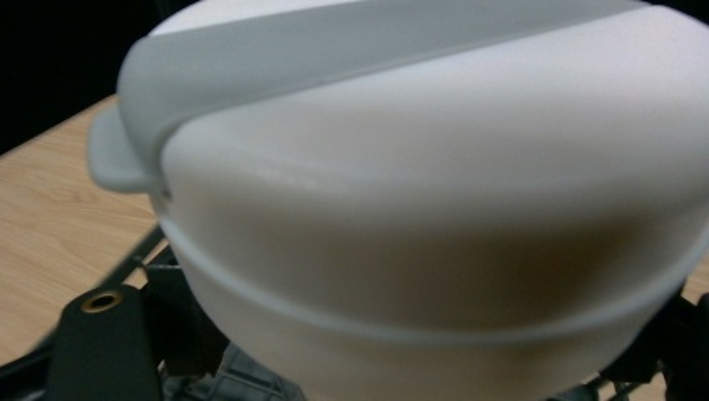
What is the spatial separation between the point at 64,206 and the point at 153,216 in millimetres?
92

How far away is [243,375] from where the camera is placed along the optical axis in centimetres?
20.3

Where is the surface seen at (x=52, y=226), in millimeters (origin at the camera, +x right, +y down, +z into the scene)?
(-268, 23, 320)

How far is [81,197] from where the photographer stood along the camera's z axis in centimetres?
34.7

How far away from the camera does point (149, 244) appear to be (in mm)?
177

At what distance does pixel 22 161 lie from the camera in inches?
15.40

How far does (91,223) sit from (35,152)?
16.3cm

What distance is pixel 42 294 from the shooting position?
0.269 metres

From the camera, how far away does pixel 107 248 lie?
0.983 ft

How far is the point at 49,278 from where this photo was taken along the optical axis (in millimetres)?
280

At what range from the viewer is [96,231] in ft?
1.033

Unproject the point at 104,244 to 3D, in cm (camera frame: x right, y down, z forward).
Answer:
(-20.9, 3.8, 30.3)
